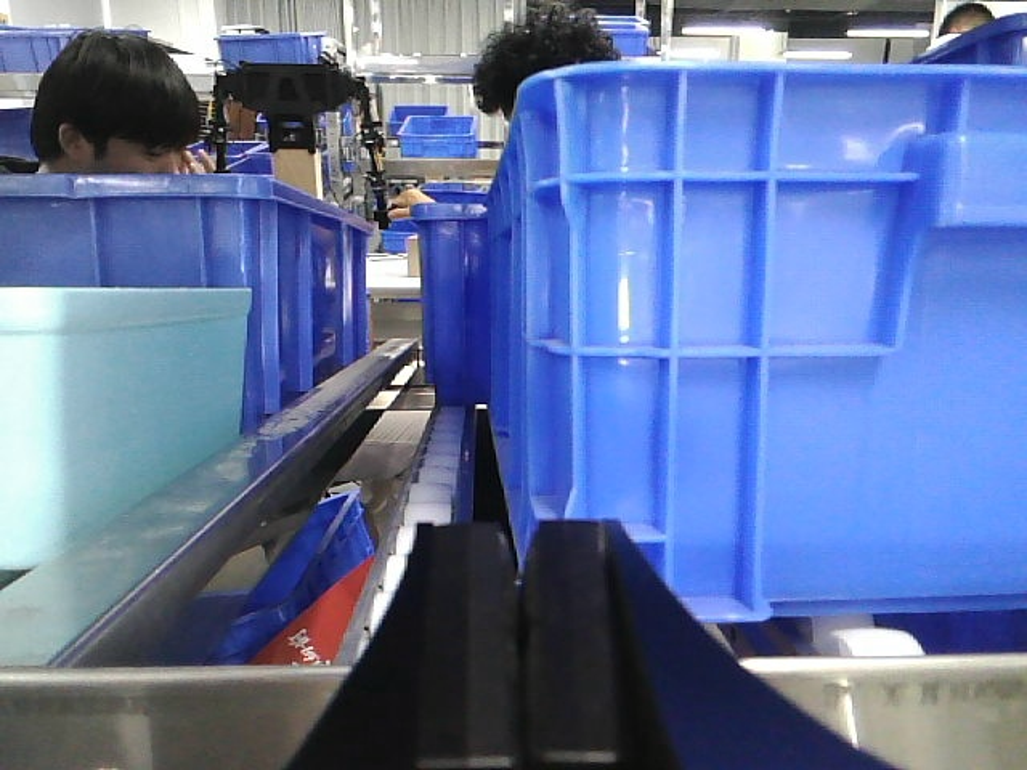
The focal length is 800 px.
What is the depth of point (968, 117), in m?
0.231
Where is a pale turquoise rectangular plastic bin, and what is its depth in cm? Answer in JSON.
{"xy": [122, 377], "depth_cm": 32.6}
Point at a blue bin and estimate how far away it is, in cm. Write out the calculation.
Position in the image: (764, 372)
Edge pixels: (766, 64), (766, 616)
Size in pixels = 616 − 64 = 552 px
Real size ≈ 16.3 cm
Depth = focal length × real size ÷ size in pixels = 800 × 16.3 ÷ 552 = 23.6 cm
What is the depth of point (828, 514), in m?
0.254
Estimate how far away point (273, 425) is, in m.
0.473
